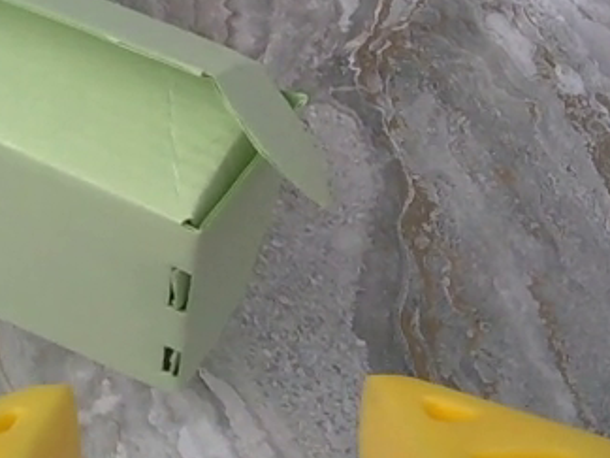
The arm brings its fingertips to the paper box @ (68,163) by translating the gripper 2.7 cm to the left, 1.0 cm up and 5.1 cm forward.
